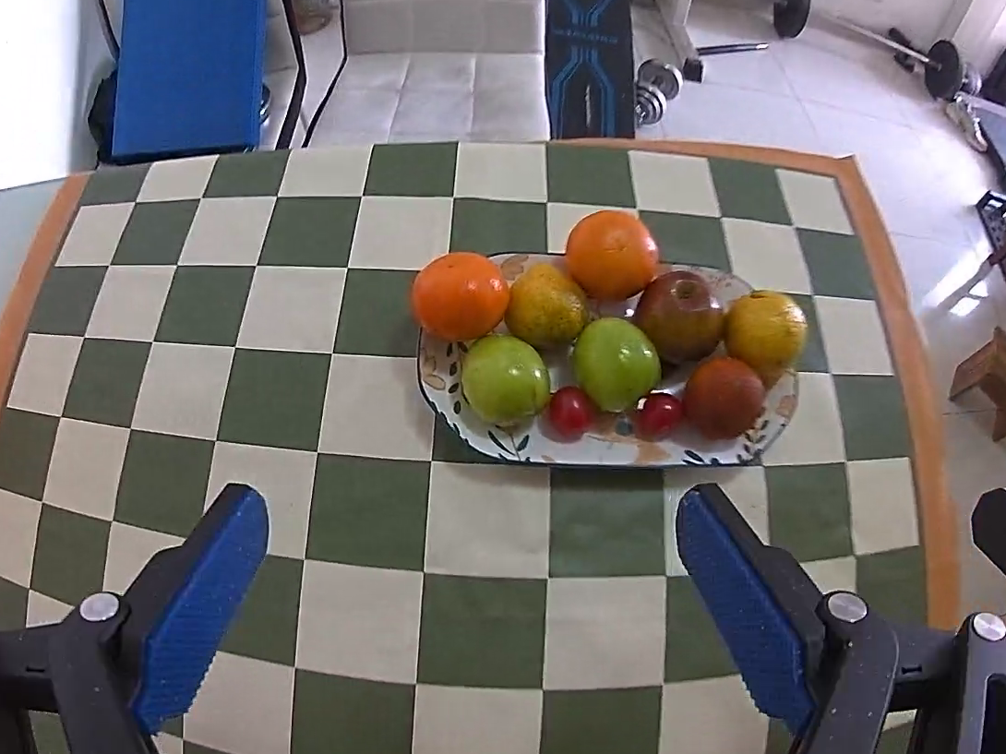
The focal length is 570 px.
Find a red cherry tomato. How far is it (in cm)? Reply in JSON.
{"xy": [568, 410], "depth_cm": 35.4}
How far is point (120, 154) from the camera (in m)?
0.853
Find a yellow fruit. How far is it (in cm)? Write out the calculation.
Position in the image: (548, 305)
Opposite edges: (513, 284), (578, 334)
Span in pixels = √((578 - 513)² + (334 - 284)²) = 82 px
Physical span ≈ 5.3 cm
Depth = focal length × physical span / span in pixels = 570 × 5.3 / 82 = 36.8 cm
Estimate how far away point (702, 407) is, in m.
0.338
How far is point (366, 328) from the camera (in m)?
0.417
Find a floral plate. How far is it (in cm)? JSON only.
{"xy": [610, 443], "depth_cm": 35.9}
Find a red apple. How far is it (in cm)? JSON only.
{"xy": [676, 309], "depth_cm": 35.3}
